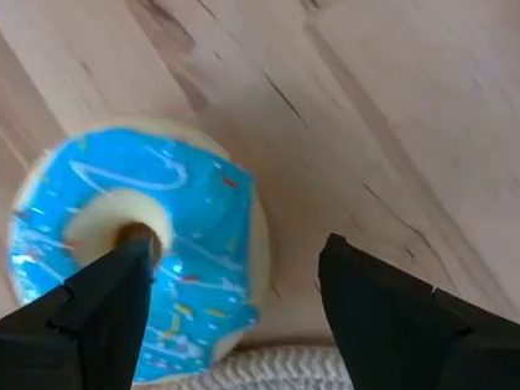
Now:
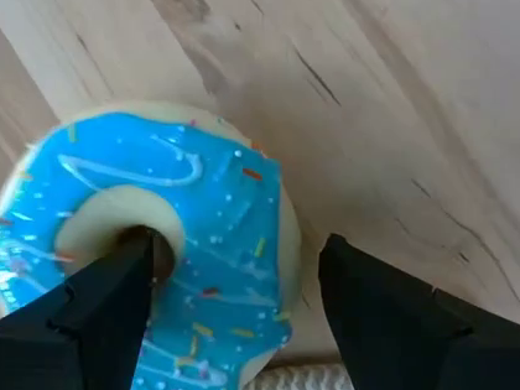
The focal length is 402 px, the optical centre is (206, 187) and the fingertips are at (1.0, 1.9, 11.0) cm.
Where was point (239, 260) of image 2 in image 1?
[216, 253]
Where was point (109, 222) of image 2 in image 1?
[110, 218]
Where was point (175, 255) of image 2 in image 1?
[162, 247]
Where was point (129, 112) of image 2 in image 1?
[128, 127]
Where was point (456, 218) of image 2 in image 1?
[403, 219]
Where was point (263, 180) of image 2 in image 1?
[238, 187]
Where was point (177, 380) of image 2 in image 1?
[161, 352]
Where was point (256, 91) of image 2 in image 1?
[234, 110]
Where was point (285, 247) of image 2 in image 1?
[255, 243]
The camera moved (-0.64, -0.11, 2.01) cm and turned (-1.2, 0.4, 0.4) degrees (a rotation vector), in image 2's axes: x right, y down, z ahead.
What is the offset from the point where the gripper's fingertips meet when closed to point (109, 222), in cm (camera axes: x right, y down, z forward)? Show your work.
Same point in image 1: (110, 218)
Lens distortion: small, but the shift is too small to rely on once the turn is undone
Depth ~ 9.4 cm
Right of the camera = (x - centre x) * depth / focal length = (109 - 206) * 9.4 / 402 = -2.3 cm
Down from the camera = (y - centre y) * depth / focal length = (222 - 187) * 9.4 / 402 = 0.8 cm
From the fingertips = (right, down, depth) - fingertips = (-2.3, 0.8, 9.4) - (1.0, 1.9, 11.0) = (-3.3, -1.1, -1.6) cm
Between the fingers? maybe
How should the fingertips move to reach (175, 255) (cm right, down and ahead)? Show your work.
Same point in image 1: (162, 247)
Lens distortion: small
Without the rotation = (162, 247) rotated by (1.2, -0.4, -0.4) degrees = (160, 239)
Parallax in y = 239 - 255 = -16 px
Pixels from centre = 239 - 187 = 52 px
Depth = (focal length * move down - pixels from centre * move ahead) / parallax = (402 * (-0.11) - 52 * 2.01) / (-16) = (-44.22 - 104.52) / (-16) = -148.74 / (-16) = 9.3 cm
Right of the camera = (x - centre x) * depth / focal length = (175 - 206) * 9.3 / 402 = -0.7 cm
Down from the camera = (y - centre y) * depth / focal length = (255 - 187) * 9.3 / 402 = 1.6 cm
From the fingertips = (right, down, depth) - fingertips = (-0.7, 1.6, 9.3) - (1.0, 1.9, 11.0) = (-1.7, -0.3, -1.7) cm
Between the fingers? yes
